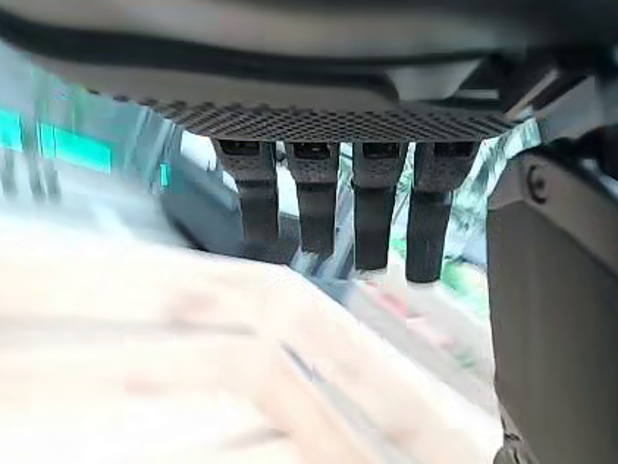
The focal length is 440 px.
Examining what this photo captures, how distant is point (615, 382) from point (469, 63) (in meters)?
0.042

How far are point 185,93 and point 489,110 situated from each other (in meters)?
0.042

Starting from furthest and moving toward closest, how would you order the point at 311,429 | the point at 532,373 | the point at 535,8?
the point at 311,429 > the point at 532,373 > the point at 535,8

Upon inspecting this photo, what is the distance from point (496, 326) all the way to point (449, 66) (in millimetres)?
47

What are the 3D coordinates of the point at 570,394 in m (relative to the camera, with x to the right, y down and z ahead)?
(0.037, 0.023, 0.059)

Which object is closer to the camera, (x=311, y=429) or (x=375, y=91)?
(x=375, y=91)

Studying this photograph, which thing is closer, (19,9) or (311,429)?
(19,9)

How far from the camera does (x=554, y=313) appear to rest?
5.9 centimetres

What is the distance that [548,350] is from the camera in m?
0.063

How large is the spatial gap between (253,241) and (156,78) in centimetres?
10.2

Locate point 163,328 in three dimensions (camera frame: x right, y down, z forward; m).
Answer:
(-0.113, 0.076, 0.353)

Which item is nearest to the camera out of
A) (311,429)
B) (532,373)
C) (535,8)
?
(535,8)

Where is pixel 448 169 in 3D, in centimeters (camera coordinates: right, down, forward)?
(4.0, -1.8, 12.6)

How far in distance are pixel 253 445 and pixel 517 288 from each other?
13.88 inches

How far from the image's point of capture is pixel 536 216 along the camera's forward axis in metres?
0.059

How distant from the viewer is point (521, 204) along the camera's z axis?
0.063 metres

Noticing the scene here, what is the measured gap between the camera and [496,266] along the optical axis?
7.3 centimetres

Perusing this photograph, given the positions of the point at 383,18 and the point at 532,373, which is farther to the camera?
the point at 532,373

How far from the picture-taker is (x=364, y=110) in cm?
6.6

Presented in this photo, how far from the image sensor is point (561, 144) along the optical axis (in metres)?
0.055

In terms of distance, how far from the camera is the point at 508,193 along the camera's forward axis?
0.214 ft

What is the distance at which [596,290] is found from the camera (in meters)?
0.051

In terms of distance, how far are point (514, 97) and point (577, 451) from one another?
0.051 metres
